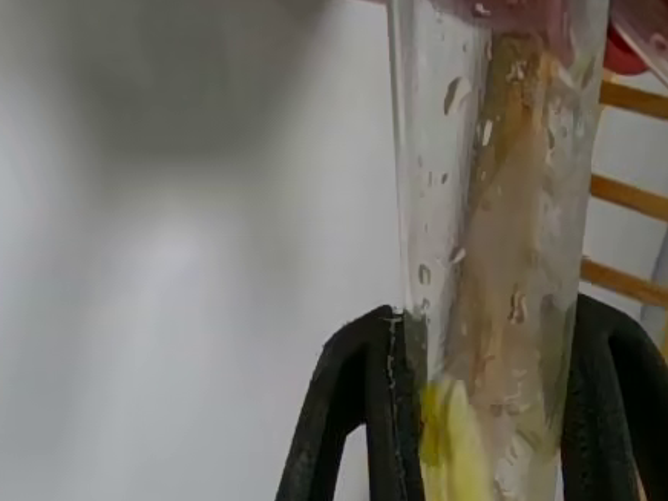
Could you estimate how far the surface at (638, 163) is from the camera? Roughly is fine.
About 44 centimetres
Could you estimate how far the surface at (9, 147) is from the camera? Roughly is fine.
About 19 centimetres
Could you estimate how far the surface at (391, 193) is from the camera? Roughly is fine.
About 30 centimetres
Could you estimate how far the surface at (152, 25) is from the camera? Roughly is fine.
About 21 centimetres
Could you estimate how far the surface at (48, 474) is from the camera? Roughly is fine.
About 22 centimetres
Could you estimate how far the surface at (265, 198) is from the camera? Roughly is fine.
About 25 centimetres
